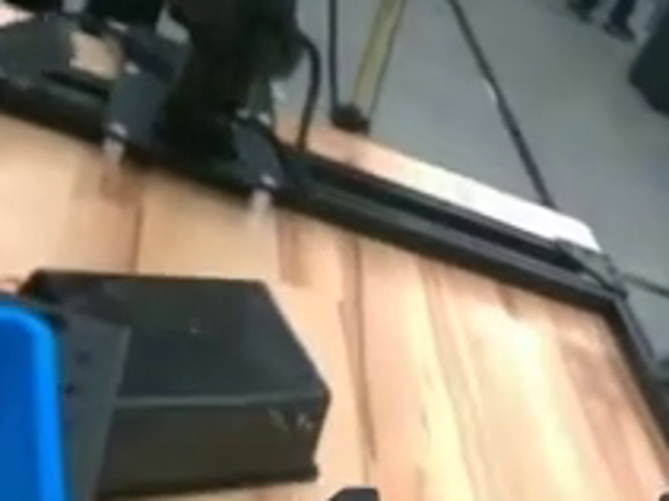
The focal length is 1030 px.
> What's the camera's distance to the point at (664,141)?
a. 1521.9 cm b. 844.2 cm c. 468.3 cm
c
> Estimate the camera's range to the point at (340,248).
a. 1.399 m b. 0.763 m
b
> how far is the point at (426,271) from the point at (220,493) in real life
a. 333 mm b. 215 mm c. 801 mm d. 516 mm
a
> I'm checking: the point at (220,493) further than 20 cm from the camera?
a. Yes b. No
a
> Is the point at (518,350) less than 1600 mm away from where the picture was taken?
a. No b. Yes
b
